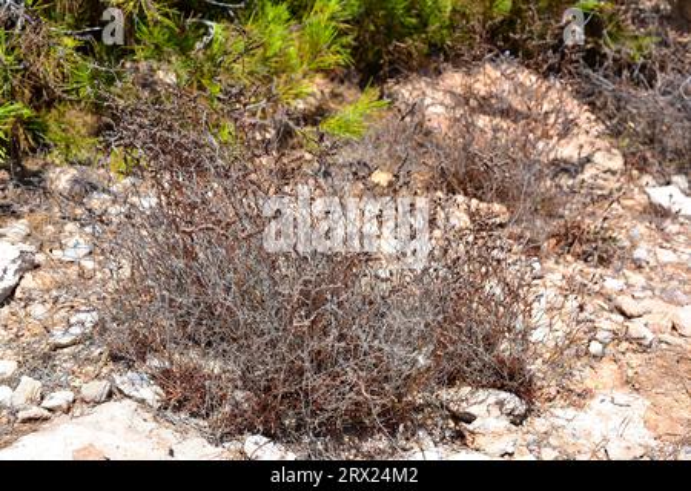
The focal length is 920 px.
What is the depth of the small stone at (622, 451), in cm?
245.7
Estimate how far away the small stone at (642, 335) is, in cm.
288.3
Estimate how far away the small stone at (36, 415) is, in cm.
241.0
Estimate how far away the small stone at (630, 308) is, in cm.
300.6
